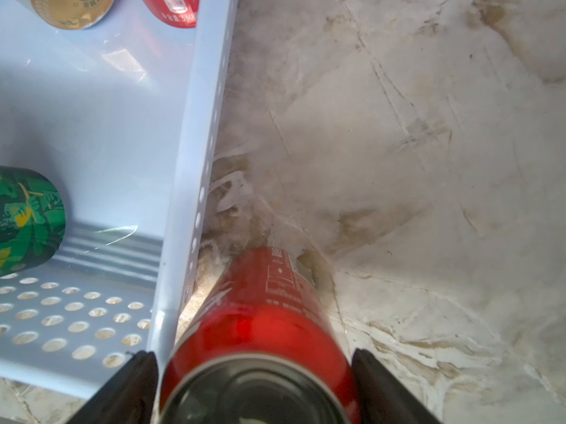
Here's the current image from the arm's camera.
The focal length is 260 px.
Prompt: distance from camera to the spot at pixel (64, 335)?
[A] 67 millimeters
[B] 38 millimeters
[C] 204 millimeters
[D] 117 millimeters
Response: [D]

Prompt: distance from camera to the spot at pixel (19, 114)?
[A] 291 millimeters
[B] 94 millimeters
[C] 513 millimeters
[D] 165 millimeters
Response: [D]

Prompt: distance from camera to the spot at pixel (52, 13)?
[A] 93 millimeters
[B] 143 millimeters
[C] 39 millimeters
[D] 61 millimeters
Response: [B]

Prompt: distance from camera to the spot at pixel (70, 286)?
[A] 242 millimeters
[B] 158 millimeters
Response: [B]

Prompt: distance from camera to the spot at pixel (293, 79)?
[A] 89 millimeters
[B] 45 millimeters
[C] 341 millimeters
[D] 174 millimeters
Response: [D]

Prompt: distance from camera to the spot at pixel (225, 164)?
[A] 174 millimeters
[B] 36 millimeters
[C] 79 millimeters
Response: [A]

